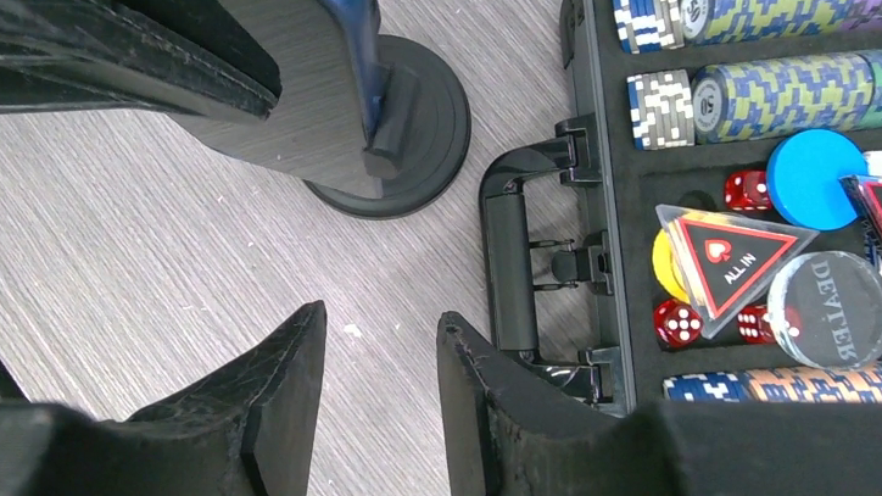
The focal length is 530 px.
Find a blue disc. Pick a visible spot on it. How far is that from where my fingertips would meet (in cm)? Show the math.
Where the fingertips would meet: at (378, 318), depth ≈ 14.9 cm
Blue disc: at (818, 156), depth ≈ 25.7 cm
Forward = object depth − fingertip depth = 25.7 − 14.9 = 10.8 cm
Right of the fingertips ≈ 21.4 cm
Down from the fingertips ≈ -6.7 cm
Total distance = √(forward² + right² + down²) = √(10.8² + 21.4² + (-6.7)²) = 24.9 cm
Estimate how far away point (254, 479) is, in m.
0.07
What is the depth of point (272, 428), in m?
0.08
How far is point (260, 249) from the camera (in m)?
0.33
